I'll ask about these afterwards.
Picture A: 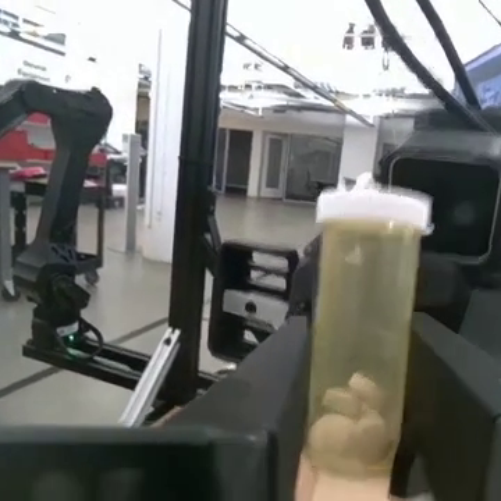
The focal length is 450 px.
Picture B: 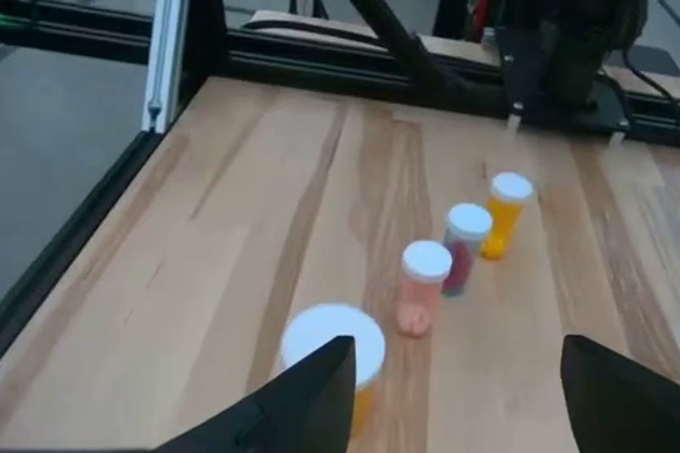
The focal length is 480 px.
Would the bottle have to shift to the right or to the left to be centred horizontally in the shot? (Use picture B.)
left
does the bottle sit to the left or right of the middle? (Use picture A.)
right
